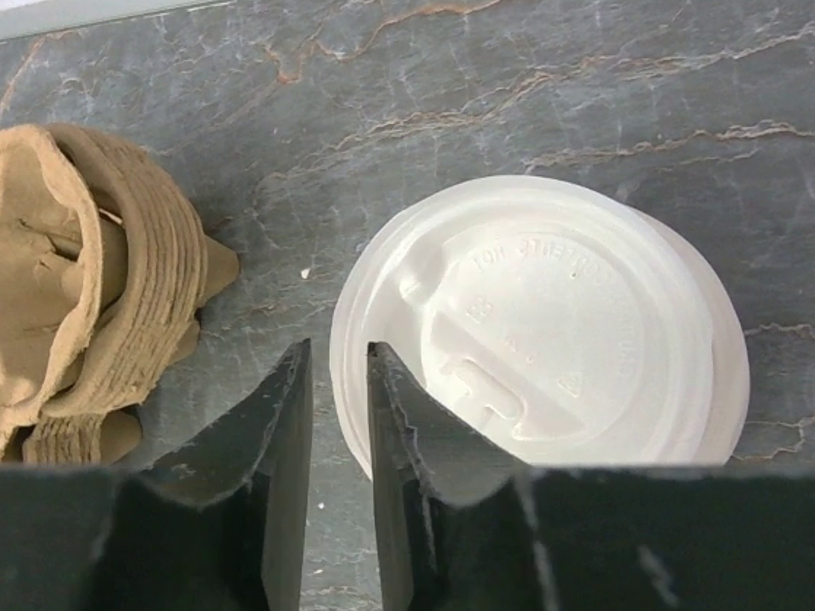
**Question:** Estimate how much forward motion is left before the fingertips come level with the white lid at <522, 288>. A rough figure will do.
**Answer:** 1 centimetre

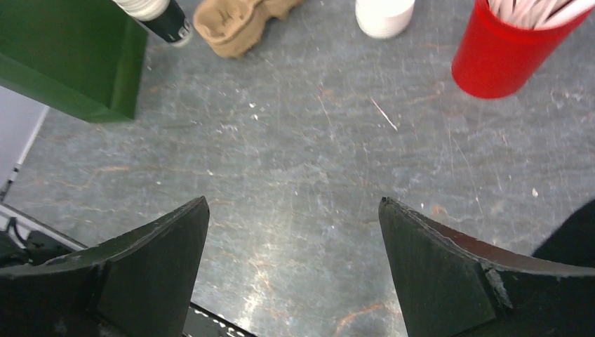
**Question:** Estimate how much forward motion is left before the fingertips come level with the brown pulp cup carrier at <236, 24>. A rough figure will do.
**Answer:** 41 centimetres

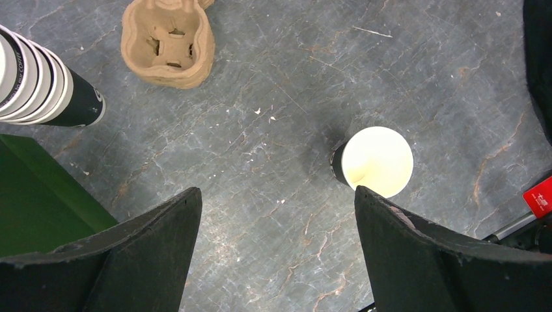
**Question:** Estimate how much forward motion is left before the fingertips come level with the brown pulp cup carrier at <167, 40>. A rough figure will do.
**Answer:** 29 centimetres

